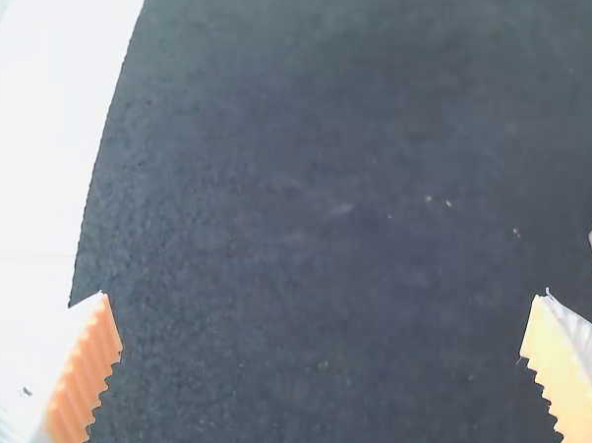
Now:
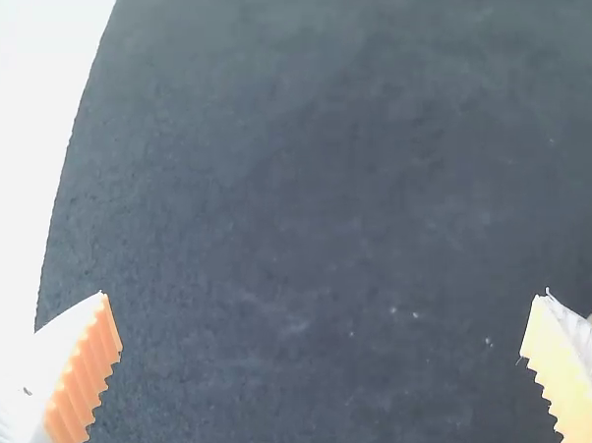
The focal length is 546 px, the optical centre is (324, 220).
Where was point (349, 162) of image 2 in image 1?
[387, 77]
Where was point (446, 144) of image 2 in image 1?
[473, 68]
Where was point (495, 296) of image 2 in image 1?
[519, 193]
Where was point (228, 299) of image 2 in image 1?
[276, 184]
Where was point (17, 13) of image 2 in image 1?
out of view
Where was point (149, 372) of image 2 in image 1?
[197, 250]
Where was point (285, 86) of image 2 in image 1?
[328, 16]
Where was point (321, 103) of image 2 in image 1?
[360, 30]
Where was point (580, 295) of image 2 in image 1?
out of view
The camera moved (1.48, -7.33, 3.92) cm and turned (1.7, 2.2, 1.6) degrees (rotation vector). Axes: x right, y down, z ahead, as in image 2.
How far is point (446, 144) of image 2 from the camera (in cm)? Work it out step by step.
In image 1: (473, 68)
Lens distortion: too large to triangulate
Depth ≈ 48.6 cm
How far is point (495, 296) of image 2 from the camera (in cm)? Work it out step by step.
In image 1: (519, 193)
Lens distortion: too large to triangulate
Depth ≈ 40.3 cm
